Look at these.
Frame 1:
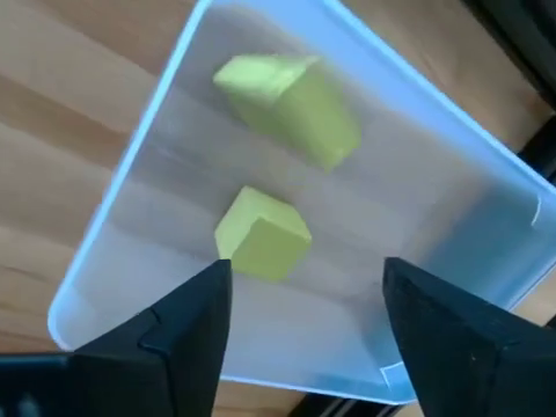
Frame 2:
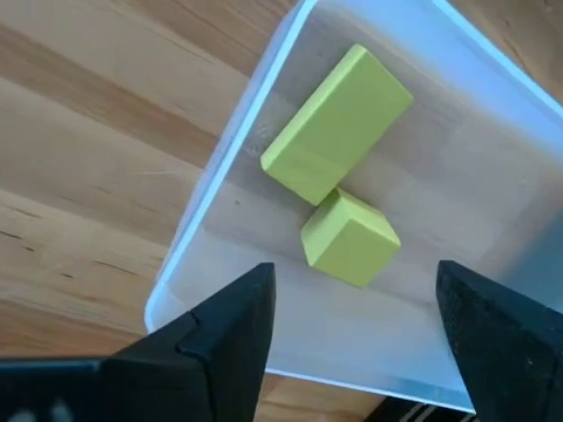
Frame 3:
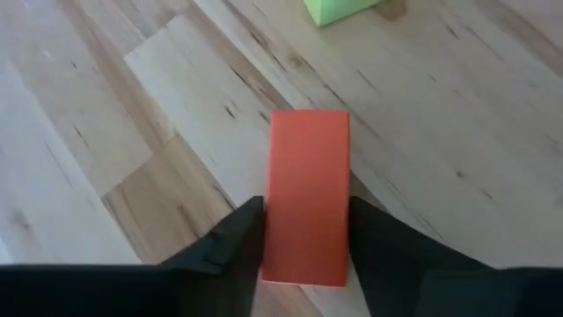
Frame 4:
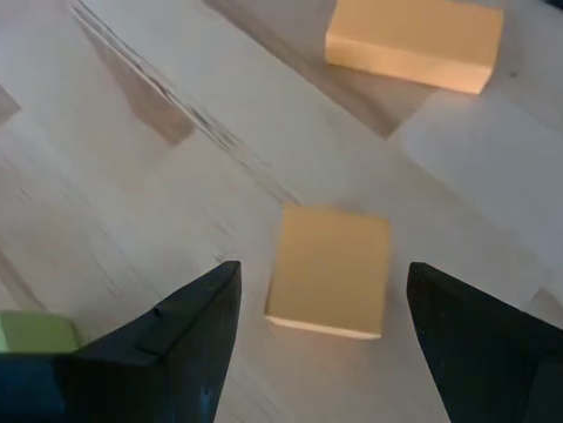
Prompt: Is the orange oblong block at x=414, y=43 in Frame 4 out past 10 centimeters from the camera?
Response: Yes.

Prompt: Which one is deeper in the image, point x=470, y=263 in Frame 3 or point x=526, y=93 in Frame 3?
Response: I'd go with point x=526, y=93 in Frame 3.

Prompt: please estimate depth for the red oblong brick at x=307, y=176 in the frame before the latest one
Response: Roughly 9.6 centimeters from the viewpoint.

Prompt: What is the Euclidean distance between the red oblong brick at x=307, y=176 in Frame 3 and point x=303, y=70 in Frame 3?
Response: I'd say 5.0 centimeters.

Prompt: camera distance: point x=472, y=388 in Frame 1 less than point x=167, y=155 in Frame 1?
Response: Yes.

